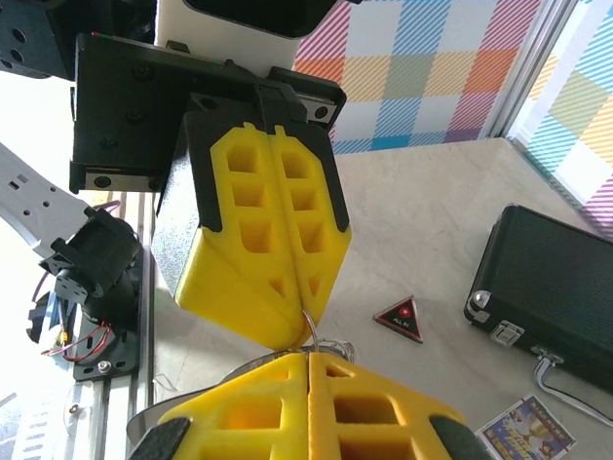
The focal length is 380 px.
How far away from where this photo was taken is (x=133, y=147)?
13.1 cm

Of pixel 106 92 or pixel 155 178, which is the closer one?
pixel 106 92

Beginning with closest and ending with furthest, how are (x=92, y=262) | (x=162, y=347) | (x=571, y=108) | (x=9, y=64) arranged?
(x=9, y=64), (x=92, y=262), (x=162, y=347), (x=571, y=108)

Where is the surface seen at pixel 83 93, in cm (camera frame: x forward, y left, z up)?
(11.0, 6.5, 4.0)

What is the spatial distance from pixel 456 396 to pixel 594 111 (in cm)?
54.6

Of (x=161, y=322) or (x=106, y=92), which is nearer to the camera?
(x=106, y=92)

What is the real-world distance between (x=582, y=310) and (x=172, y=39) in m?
0.524

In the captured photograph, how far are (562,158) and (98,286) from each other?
0.796 meters

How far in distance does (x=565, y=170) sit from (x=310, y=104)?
74.4cm

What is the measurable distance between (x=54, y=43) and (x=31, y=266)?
465 millimetres

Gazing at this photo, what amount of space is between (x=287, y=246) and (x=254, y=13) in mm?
66

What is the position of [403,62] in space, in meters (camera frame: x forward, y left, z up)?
(0.699, -0.177, 0.305)

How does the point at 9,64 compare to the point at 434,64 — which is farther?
the point at 434,64

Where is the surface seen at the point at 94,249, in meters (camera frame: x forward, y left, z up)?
(0.392, 0.220, -0.021)

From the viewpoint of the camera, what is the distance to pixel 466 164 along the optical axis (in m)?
0.749

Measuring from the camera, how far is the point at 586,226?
2.185 ft

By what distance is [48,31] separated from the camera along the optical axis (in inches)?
6.94

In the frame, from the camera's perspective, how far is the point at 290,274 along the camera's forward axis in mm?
107

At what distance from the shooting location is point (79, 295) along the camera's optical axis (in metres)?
0.404

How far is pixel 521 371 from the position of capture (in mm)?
471

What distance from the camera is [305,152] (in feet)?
0.411

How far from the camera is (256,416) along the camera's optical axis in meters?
0.073

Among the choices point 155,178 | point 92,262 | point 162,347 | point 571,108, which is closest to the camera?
point 155,178
